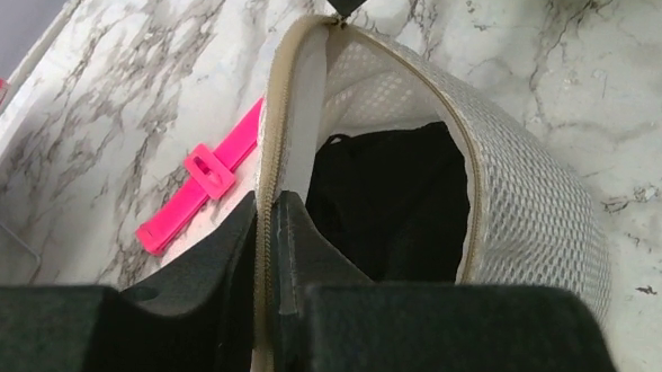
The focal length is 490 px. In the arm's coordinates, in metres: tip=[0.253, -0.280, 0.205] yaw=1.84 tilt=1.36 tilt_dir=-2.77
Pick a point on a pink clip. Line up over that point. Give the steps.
Pink clip: pixel (209, 165)
Spot straight below the gripper: (408, 292)
Gap right in the image ≈ -0.144 m
Gap up in the image ≈ 0.107 m
Image right, in the arm's axes = (cos(yaw), sin(yaw)) = (cos(1.84), sin(1.84)) = (-0.266, 0.964)
Image up, in the arm's axes = (-sin(yaw), cos(yaw)) = (-0.964, -0.266)
Move = gap right × image right + gap up × image up = -0.144 × (-0.266, 0.964) + 0.107 × (-0.964, -0.266) = (-0.065, -0.167) m
New position = tip + move = (0.253, -0.280) + (-0.065, -0.167) = (0.188, -0.447) m
Distance to move = √((-0.065)² + (-0.167)²) = 0.179 m
Lined up before moving (within 0.02 m)? 0.179 ≥ 0.02, so no
